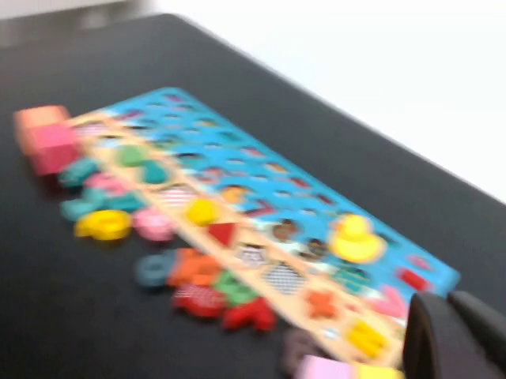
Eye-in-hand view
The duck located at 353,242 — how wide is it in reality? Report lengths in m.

~0.055 meters

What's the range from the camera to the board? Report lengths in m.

~0.480 meters

